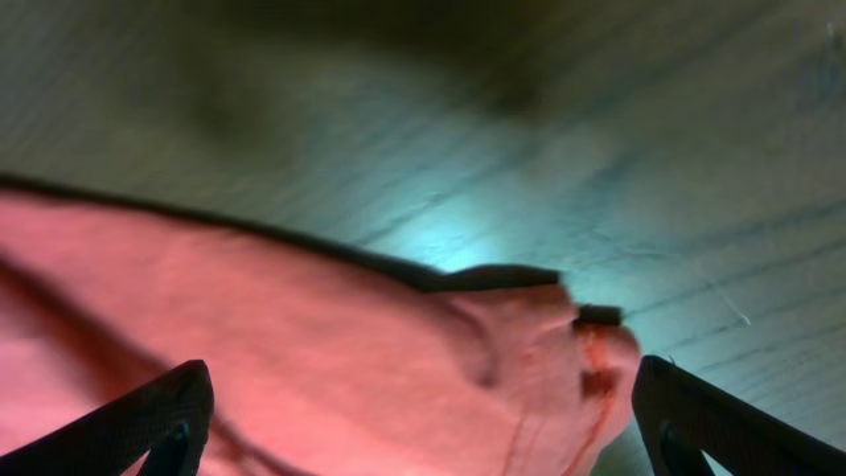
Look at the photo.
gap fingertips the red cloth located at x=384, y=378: 0.08 metres
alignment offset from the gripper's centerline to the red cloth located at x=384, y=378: left by 0.01 metres and down by 0.05 metres
